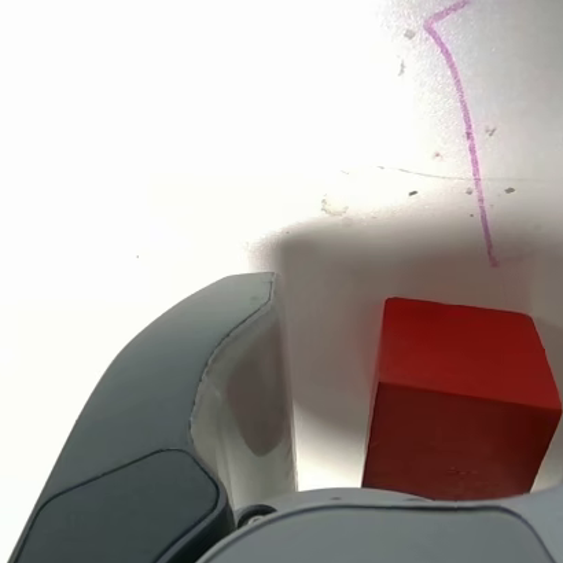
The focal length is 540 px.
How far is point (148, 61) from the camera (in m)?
0.130
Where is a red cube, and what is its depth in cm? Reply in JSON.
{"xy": [466, 405], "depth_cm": 11.3}
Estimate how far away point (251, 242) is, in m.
0.150
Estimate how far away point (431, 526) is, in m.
0.058
